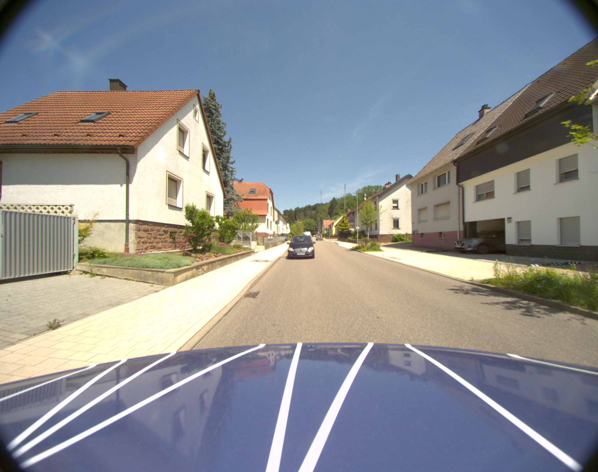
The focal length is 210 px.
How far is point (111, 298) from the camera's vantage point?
476 cm

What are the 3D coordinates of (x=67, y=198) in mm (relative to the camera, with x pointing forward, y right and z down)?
(7569, -8372, -1451)

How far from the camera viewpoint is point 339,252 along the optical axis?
18.7 metres

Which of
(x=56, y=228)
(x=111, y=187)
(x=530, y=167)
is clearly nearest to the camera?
(x=56, y=228)

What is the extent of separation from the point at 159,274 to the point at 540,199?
55.2ft

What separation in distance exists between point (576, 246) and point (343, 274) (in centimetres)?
1036

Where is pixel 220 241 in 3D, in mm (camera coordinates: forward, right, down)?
(12535, -4778, 207)

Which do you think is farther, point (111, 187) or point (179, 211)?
point (179, 211)

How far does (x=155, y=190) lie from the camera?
28.1ft

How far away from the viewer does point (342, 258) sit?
566 inches

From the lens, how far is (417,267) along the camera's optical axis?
9.81 metres

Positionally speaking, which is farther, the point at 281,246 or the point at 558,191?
the point at 281,246

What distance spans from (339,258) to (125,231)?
11266 millimetres

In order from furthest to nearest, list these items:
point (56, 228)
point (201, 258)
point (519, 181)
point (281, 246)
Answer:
1. point (281, 246)
2. point (519, 181)
3. point (201, 258)
4. point (56, 228)

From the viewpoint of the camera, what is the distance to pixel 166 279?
5.61 meters

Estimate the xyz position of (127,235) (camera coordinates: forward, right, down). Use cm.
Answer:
(756, -621, -11)

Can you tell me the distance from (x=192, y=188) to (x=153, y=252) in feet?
14.1

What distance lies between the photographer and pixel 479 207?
14.2 m

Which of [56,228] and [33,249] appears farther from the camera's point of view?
[56,228]

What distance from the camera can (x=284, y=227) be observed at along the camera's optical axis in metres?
71.3

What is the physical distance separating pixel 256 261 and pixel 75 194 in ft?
25.9

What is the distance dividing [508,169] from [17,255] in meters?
20.0

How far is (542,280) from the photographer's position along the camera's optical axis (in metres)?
5.39
